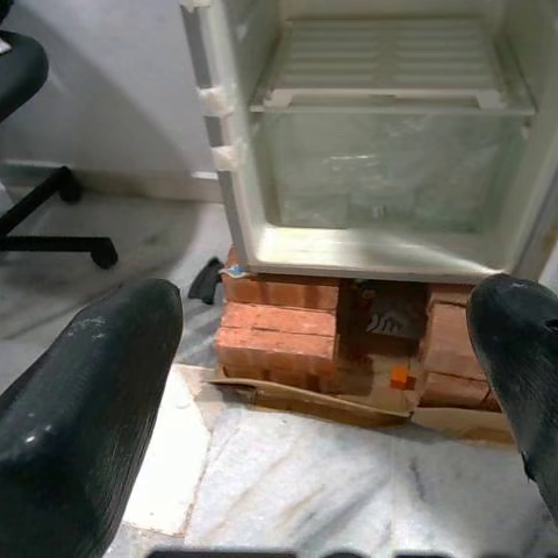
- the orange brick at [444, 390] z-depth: 29.2 in
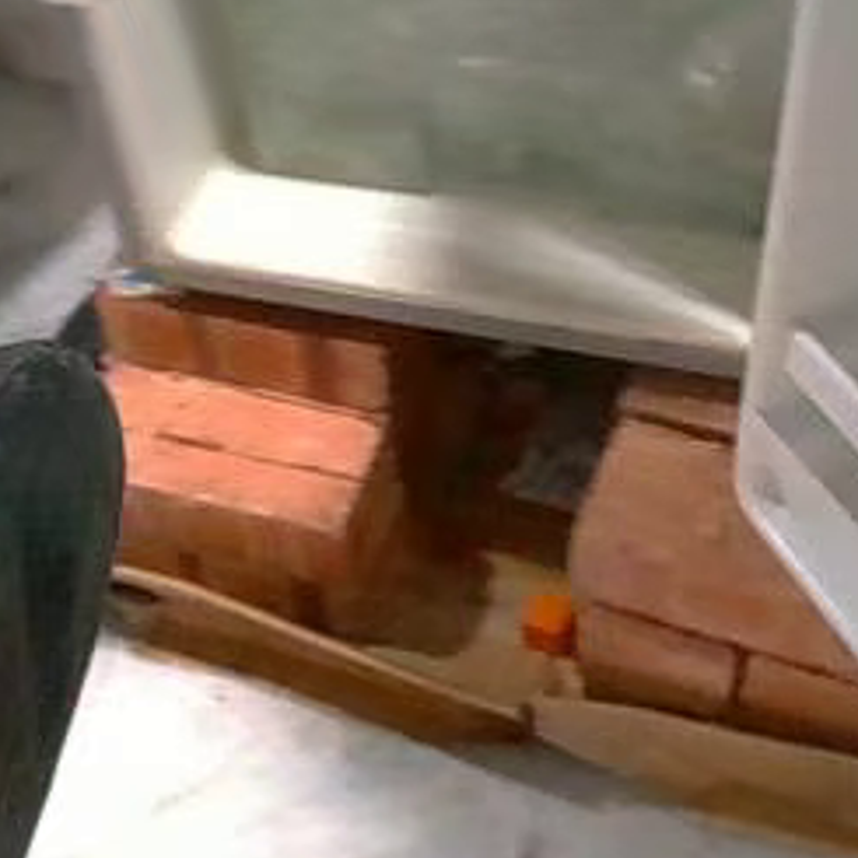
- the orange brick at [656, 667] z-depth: 31.9 in
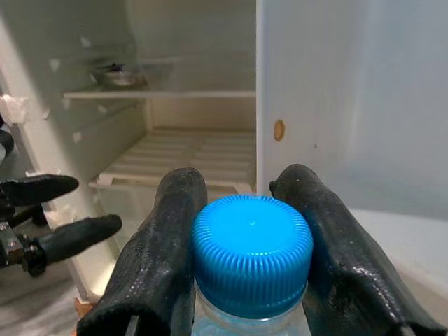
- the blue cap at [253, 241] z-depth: 2.5 in
